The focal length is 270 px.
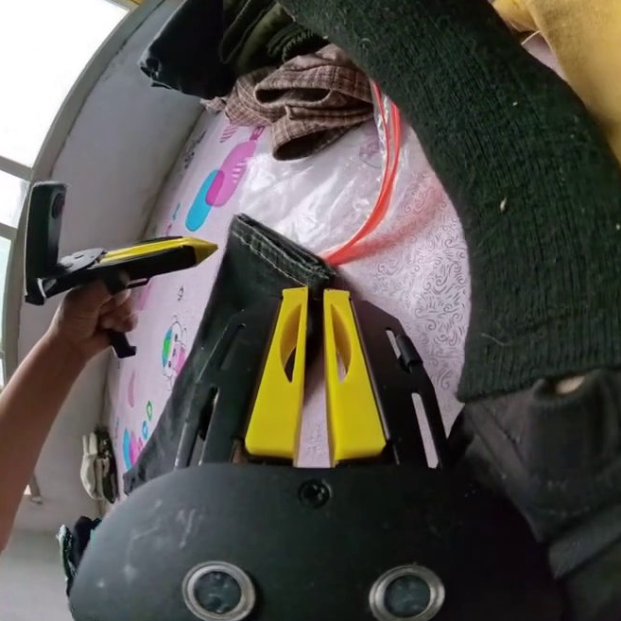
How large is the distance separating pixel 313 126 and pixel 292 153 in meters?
0.061

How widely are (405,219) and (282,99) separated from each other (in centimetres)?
19.7

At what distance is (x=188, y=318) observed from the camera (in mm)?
506

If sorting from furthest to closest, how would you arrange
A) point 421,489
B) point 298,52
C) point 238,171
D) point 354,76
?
point 238,171, point 298,52, point 354,76, point 421,489

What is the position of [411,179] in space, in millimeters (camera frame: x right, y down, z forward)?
(101, -129, 233)

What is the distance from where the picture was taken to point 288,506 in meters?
0.045

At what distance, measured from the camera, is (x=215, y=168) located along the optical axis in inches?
24.03

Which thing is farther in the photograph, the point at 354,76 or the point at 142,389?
the point at 142,389

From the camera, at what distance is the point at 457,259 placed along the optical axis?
0.195 meters

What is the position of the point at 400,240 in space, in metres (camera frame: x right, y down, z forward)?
(0.084, -0.065, 0.235)

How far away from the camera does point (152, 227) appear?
3.100 feet

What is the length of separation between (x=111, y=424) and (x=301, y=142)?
137.9 centimetres

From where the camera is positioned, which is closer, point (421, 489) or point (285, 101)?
point (421, 489)

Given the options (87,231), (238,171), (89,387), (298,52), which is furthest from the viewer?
(89,387)

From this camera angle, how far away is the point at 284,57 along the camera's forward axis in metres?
0.287

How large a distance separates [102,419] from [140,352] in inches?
37.56

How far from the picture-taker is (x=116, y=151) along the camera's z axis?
810mm

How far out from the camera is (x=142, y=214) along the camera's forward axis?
1009 millimetres

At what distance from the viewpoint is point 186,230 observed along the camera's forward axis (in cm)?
62.9

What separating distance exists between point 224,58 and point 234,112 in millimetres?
112

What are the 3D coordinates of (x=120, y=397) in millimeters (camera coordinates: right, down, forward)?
(-743, 354, 871)

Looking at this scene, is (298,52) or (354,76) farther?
(298,52)

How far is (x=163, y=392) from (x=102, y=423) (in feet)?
3.808
